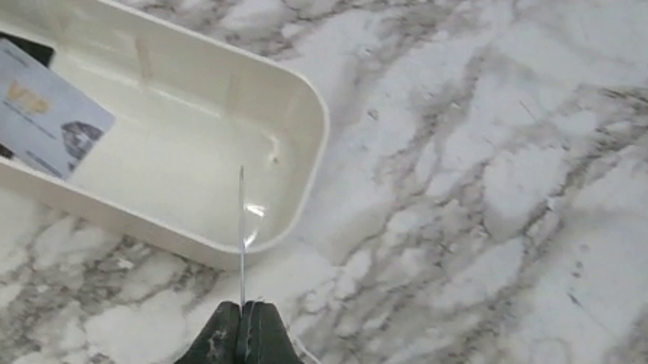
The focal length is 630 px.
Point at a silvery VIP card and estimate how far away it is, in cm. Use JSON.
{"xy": [39, 116], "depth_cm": 37.8}
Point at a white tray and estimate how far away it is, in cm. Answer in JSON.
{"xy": [215, 109], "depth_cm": 39.7}
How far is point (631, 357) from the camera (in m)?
0.405
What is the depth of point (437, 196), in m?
0.408
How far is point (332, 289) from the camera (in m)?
0.386
